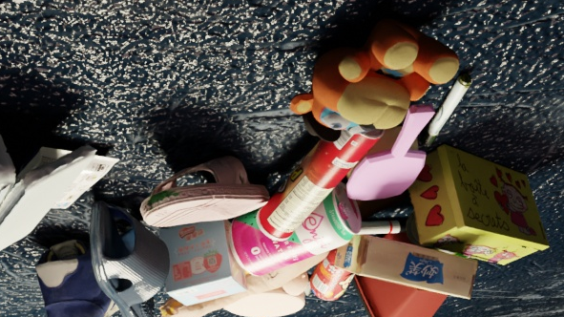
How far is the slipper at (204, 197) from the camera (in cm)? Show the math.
Opposite edges: (147, 225), (264, 186)
Actual span parallel to the image plane ≈ 14.5 cm
Apparent span = √((264 - 147)² + (225 - 186)²) = 123 px
Focal length ≈ 880 px
Depth = focal length · actual span / apparent span = 880 · 14.5 / 123 = 103.7 cm
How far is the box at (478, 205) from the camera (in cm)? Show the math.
Opposite edges: (407, 230), (545, 231)
Actual span parallel to the image plane ≈ 18.9 cm
Apparent span = √((545 - 407)² + (231 - 230)²) = 138 px
Depth = focal length · actual span / apparent span = 880 · 18.9 / 138 = 120.5 cm
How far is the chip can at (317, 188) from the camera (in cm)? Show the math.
Opposite edges: (362, 126), (264, 234)
Actual span parallel to the image plane ≈ 17.2 cm
Apparent span = √((362 - 264)² + (234 - 126)²) = 146 px
Depth = focal length · actual span / apparent span = 880 · 17.2 / 146 = 103.7 cm
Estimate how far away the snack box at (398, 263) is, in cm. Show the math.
Opposite edges: (337, 249), (474, 280)
Actual span parallel to the image plane ≈ 19.4 cm
Apparent span = √((474 - 337)² + (280 - 249)²) = 140 px
Depth = focal length · actual span / apparent span = 880 · 19.4 / 140 = 121.9 cm
